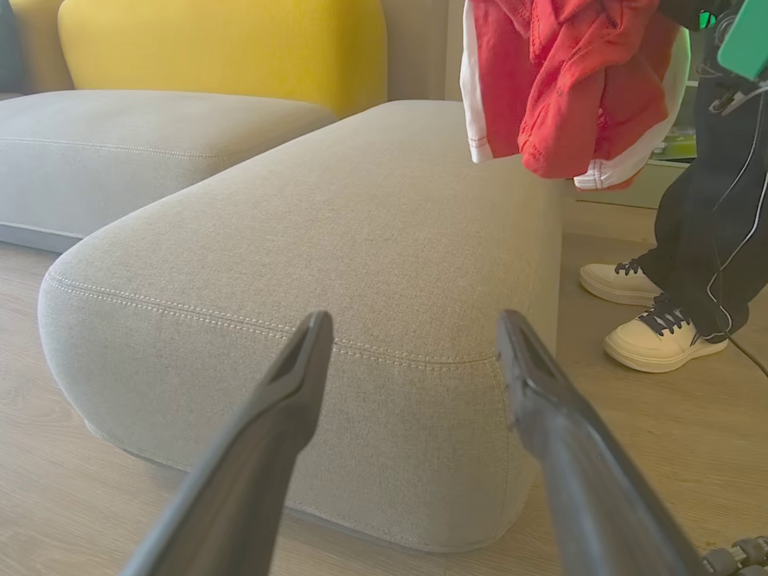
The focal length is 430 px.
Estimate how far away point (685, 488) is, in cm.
61.6
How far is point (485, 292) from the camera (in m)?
0.40
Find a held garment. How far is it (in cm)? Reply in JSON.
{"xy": [568, 70], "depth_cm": 20.0}
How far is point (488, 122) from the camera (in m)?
0.28
